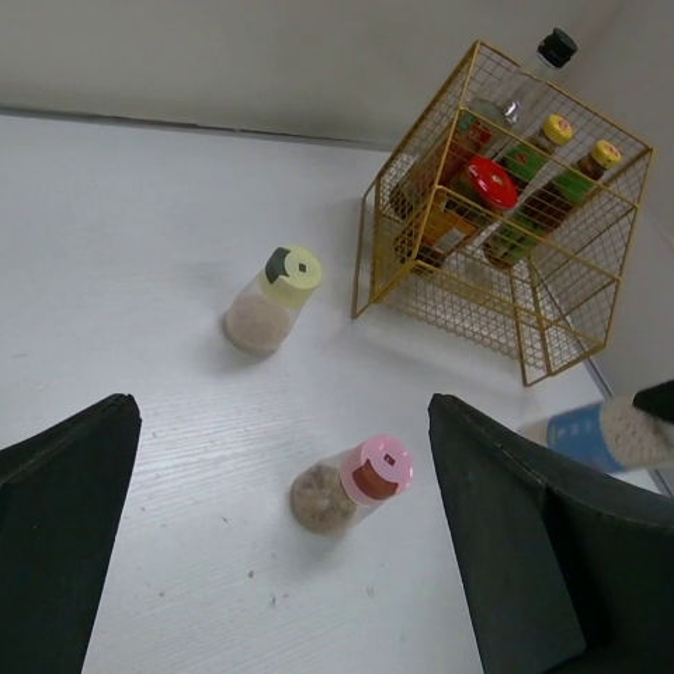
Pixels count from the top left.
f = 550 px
### Current distance from fingertips to the pink-capped bottle?
A. 29 cm
B. 55 cm
A. 29 cm

### What distance is the yellow cap @ x=289, y=277 from the robot's fingertips?
A. 103 cm
B. 32 cm
C. 187 cm
D. 57 cm
B. 32 cm

